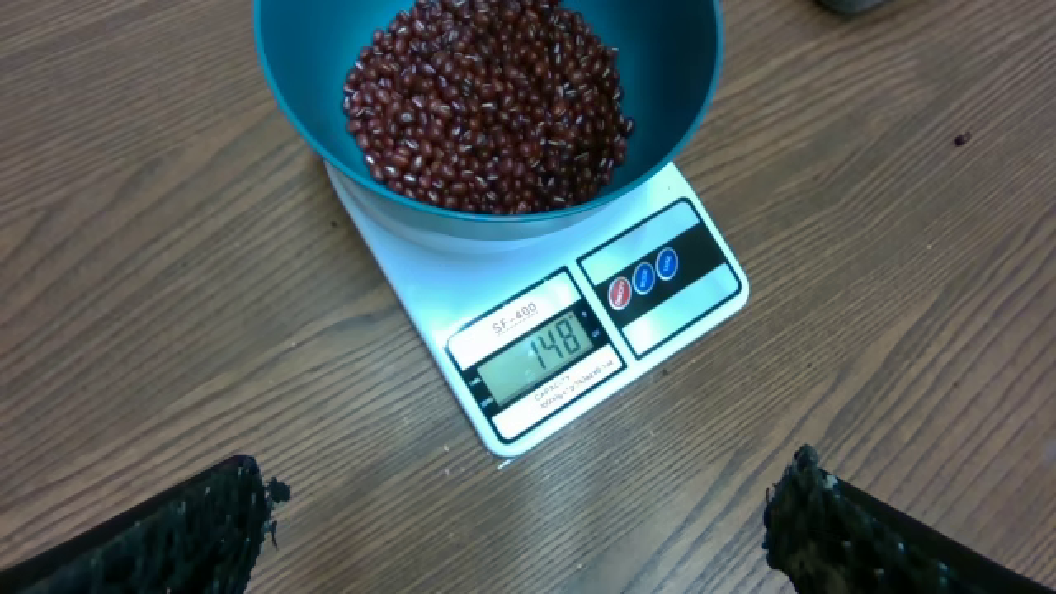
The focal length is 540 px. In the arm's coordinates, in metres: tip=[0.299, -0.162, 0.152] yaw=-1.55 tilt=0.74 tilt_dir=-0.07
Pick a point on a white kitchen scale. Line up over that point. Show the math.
White kitchen scale: pixel (551, 314)
Where the gripper would land: (496, 467)
Error right in the image ≈ 0.022 m
Error up in the image ≈ 0.069 m
Image right, in the arm's axes = (cos(yaw), sin(yaw)) = (cos(-1.55), sin(-1.55)) = (0.021, -1.000)
Image up, in the arm's axes = (-sin(yaw), cos(yaw)) = (1.000, 0.021)
Move = error right · image right + error up · image up = 0.022 · (0.021, -1.000) + 0.069 · (1.000, 0.021) = (0.069, -0.021) m
Target = tip + move = (0.299, -0.162) + (0.069, -0.021) = (0.368, -0.183) m
Length of the move = √(0.069² + (-0.021)²) = 0.072 m
Lined up to begin with (within 0.02 m)? 0.072 ≥ 0.02, so no
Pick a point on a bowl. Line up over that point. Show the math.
Bowl: pixel (314, 32)
Where the gripper would land: (496, 467)
Error right in the image ≈ -0.082 m
Error up in the image ≈ 0.169 m
Image right, in the arm's axes = (cos(yaw), sin(yaw)) = (cos(-1.55), sin(-1.55)) = (0.021, -1.000)
Image up, in the arm's axes = (-sin(yaw), cos(yaw)) = (1.000, 0.021)
Move = error right · image right + error up · image up = -0.082 · (0.021, -1.000) + 0.169 · (1.000, 0.021) = (0.167, 0.086) m
Target = tip + move = (0.299, -0.162) + (0.167, 0.086) = (0.466, -0.076) m
Length of the move = √(0.167² + 0.086²) = 0.188 m
Lined up to begin with (within 0.02 m)? 0.188 ≥ 0.02, so no
